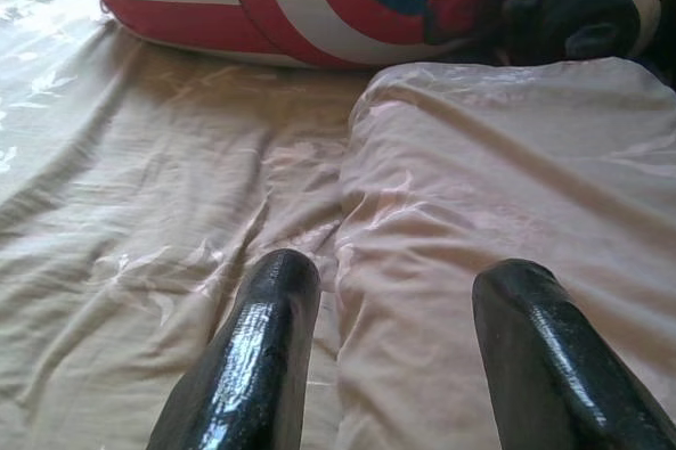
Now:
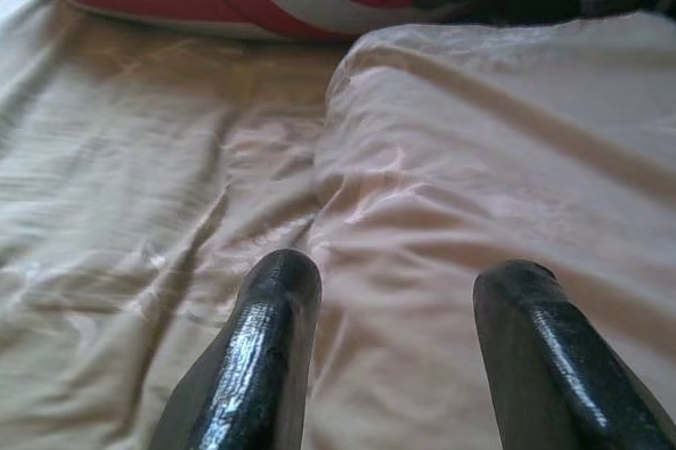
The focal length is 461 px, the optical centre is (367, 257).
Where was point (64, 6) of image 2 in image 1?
[125, 36]
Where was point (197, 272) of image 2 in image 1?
[247, 265]
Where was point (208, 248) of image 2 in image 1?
[255, 246]
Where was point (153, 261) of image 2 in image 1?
[213, 255]
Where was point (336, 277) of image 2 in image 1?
[359, 270]
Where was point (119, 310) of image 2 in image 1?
[190, 292]
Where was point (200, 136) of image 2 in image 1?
[244, 152]
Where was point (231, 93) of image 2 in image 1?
[269, 116]
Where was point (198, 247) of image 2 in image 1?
[247, 245]
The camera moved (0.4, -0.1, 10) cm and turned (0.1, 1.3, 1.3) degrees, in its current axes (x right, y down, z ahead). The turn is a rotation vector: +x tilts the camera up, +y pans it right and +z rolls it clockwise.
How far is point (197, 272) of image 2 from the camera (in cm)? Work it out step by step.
In image 1: (247, 265)
Lens distortion: small
With the camera's turn undone = (247, 265) rotated by (-0.1, -1.3, -1.3) degrees = (236, 269)
Disparity in x = 236 - 197 = 39 px
Pixels from centre = 236 - 367 = -131 px
Depth = (focal length * move right - pixels from centre * move ahead) / disparity = (461 * 0.4 - (-131) * 10) / 39 = (184.4 - (-1310)) / 39 = 1494.4 / 39 = 38.3 cm
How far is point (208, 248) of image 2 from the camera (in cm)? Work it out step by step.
In image 1: (255, 246)
Lens distortion: small
With the camera's turn undone = (255, 246) rotated by (-0.1, -1.3, -1.3) degrees = (244, 249)
Disparity in x = 244 - 208 = 36 px
Pixels from centre = 244 - 367 = -123 px
Depth = (focal length * move right - pixels from centre * move ahead) / disparity = (461 * 0.4 - (-123) * 10) / 36 = (184.4 - (-1230)) / 36 = 1414.4 / 36 = 39.3 cm
